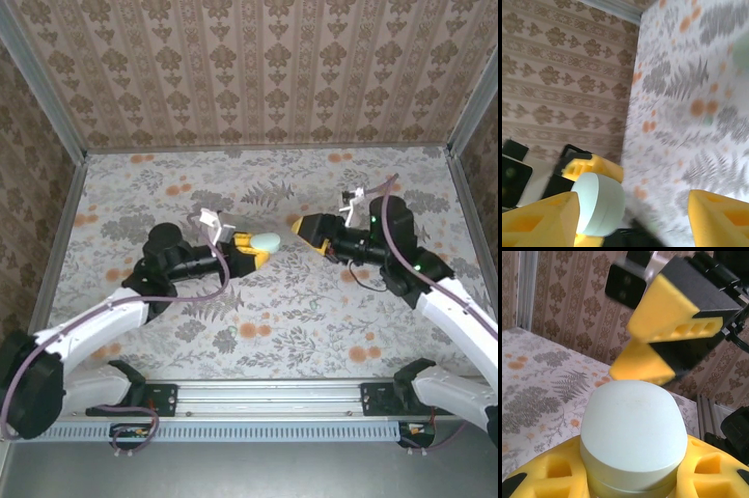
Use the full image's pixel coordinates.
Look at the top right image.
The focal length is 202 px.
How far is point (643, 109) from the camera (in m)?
0.656
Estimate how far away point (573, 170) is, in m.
0.196
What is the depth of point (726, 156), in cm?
35.9
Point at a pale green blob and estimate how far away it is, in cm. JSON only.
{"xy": [746, 52], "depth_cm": 32.3}
